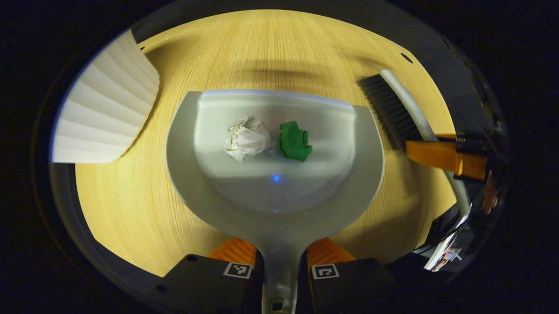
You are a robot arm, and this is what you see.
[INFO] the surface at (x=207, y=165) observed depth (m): 0.18
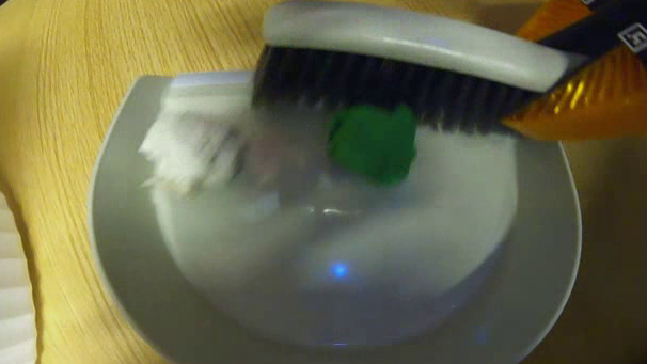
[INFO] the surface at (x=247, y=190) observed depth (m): 0.18
